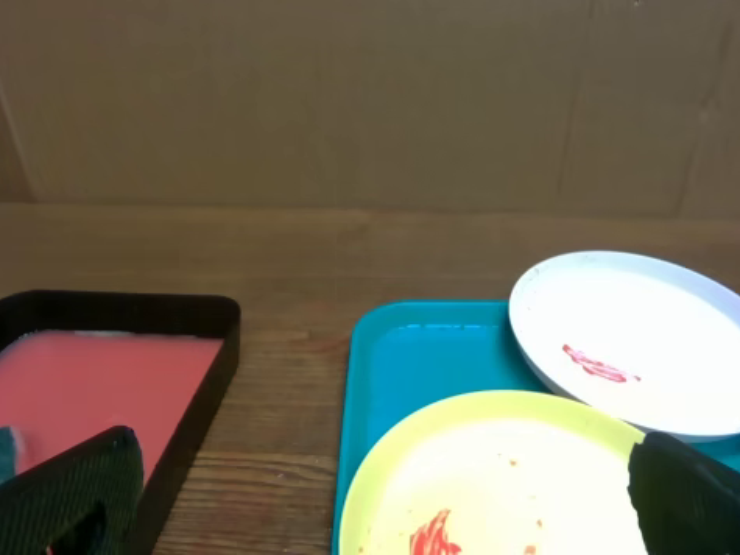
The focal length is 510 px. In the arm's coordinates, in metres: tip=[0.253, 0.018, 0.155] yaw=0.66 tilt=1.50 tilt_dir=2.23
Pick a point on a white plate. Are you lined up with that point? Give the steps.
White plate: pixel (644, 342)
Going straight down, the gripper lands: below the image
Gap right in the image ≈ 0.194 m
Gap up in the image ≈ 0.233 m
Image right, in the arm's axes = (cos(yaw), sin(yaw)) = (cos(0.66), sin(0.66)) = (0.790, 0.613)
Image up, in the arm's axes = (-sin(yaw), cos(yaw)) = (-0.613, 0.790)
Move = gap right × image right + gap up × image up = 0.194 × (0.790, 0.613) + 0.233 × (-0.613, 0.790) = (0.010, 0.303) m
Goal = tip + move = (0.253, 0.018) + (0.010, 0.303) = (0.263, 0.321) m
Length of the move = √(0.010² + 0.303²) = 0.303 m
Lined up (within 0.02 m)? 0.303 ≥ 0.02, so no
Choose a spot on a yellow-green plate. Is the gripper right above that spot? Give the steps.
Yellow-green plate: pixel (508, 459)
Going straight down, the gripper lands: below the image
Gap right in the image ≈ 0.072 m
Gap up in the image ≈ 0.132 m
Image right, in the arm's axes = (cos(yaw), sin(yaw)) = (cos(0.66), sin(0.66)) = (0.790, 0.613)
Image up, in the arm's axes = (-sin(yaw), cos(yaw)) = (-0.613, 0.790)
Move = gap right × image right + gap up × image up = 0.072 × (0.790, 0.613) + 0.132 × (-0.613, 0.790) = (-0.024, 0.148) m
Goal = tip + move = (0.253, 0.018) + (-0.024, 0.148) = (0.229, 0.166) m
Length of the move = √((-0.024)² + 0.148²) = 0.150 m
Lined up (within 0.02 m)? 0.150 ≥ 0.02, so no
